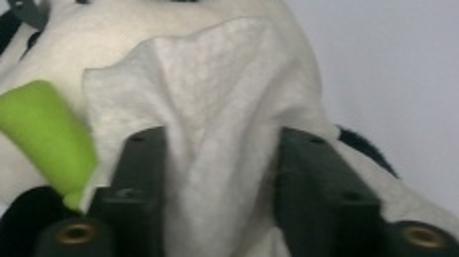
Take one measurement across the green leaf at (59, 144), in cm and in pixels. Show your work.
Real size ≈ 2.7 cm
Opposite edges: (9, 90), (89, 177)
Size in the image = √((89 - 9)² + (177 - 90)²) = 118 px
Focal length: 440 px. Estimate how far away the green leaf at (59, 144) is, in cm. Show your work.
Distance = focal length × real size / size in the image = 440 × 2.7 / 118 = 10.1 cm
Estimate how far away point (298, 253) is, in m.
0.086
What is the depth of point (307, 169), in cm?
8.3
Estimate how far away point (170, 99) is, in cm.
10.5
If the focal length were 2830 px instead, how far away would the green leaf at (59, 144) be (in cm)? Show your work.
Distance = focal length × real size / size in the image = 2830 × 2.7 / 118 = 64.8 cm
